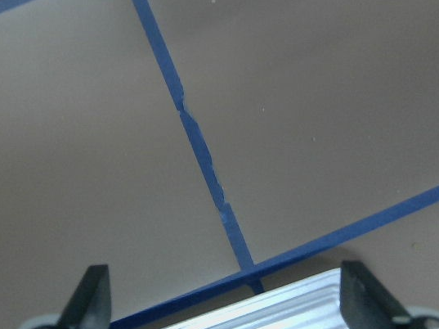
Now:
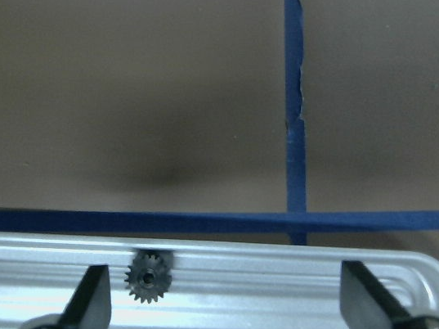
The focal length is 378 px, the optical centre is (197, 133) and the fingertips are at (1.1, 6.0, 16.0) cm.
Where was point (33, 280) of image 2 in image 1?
out of view
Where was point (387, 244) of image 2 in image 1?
[319, 263]
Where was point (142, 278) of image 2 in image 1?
out of view
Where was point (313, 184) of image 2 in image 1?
[252, 244]
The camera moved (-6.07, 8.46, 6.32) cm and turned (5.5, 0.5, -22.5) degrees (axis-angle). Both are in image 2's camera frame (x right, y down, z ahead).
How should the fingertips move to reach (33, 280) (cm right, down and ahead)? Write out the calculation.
Match in image 1: out of view, so can't triangulate
Depth ≈ 18.2 cm
Right of the camera = (x − centre x) × depth ÷ focal length = (33 − 197) × 18.2 ÷ 378 = -7.9 cm
Down from the camera = (y − centre y) × depth ÷ focal length = (280 − 133) × 18.2 ÷ 378 = 7.1 cm
Offset = (right, down, depth) − fingertips = (-7.9, 7.1, 18.2) − (1.1, 6.0, 16.0) = (-9.0, 1.1, 2.2) cm
If I closed now, would that point be between the fingertips? no
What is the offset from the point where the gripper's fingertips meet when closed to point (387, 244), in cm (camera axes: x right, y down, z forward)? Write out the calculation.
Match in image 1: (319, 263)
Lens distortion: small
Corrected for the turn = (319, 263) rotated by (-5.5, -0.5, 22.5) degrees = (252, 342)
Parallax in x = 252 − 387 = -135 px
Pixels from centre = 252 − 197 = 55 px
Depth = (focal length × move right − pixels from centre × move ahead) ÷ parallax = (378 × (-6.07) − 55 × 6.32) ÷ (-135) = (-2294.46 − 347.6) ÷ (-135) = -2642.06 ÷ (-135) = 19.6 cm
Right of the camera = (x − centre x) × depth ÷ focal length = (387 − 197) × 19.6 ÷ 378 = 9.9 cm
Down from the camera = (y − centre y) × depth ÷ focal length = (244 − 133) × 19.6 ÷ 378 = 5.8 cm
Offset = (right, down, depth) − fingertips = (9.9, 5.8, 19.6) − (1.1, 6.0, 16.0) = (8.8, -0.2, 3.6) cm
If I closed now, would that point be between the fingertips? no
